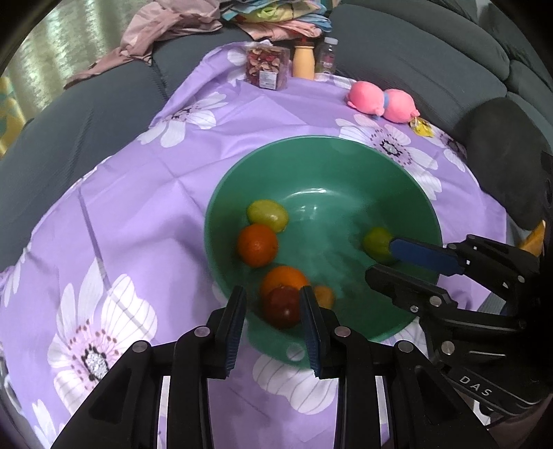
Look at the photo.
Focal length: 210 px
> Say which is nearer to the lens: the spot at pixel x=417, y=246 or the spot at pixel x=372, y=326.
spot at pixel x=417, y=246
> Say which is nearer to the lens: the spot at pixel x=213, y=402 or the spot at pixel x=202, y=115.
spot at pixel x=213, y=402
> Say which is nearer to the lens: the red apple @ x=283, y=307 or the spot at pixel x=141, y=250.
red apple @ x=283, y=307
